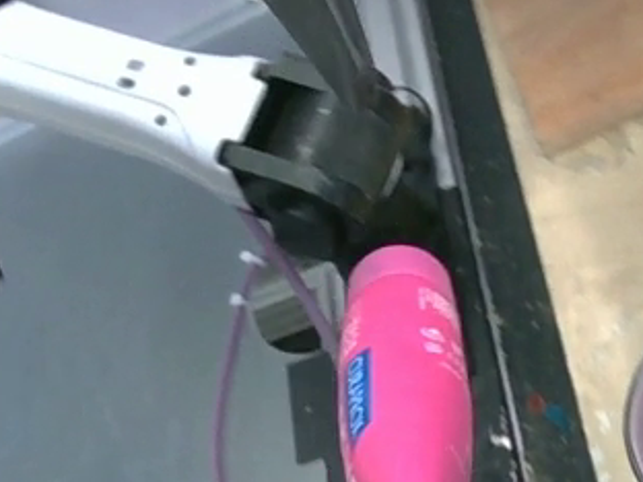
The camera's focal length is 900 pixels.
From the camera's viewpoint, the farther of the point at x=425, y=126 and the point at x=563, y=332 is the point at x=425, y=126.
The camera is separated from the point at x=64, y=373 by sixty-six centimetres.
Out of the point at x=576, y=412 and the point at x=452, y=452, closest to the camera is the point at x=452, y=452.
Between the point at x=221, y=262 and the point at x=592, y=320, the one lying at greater depth is the point at x=221, y=262.
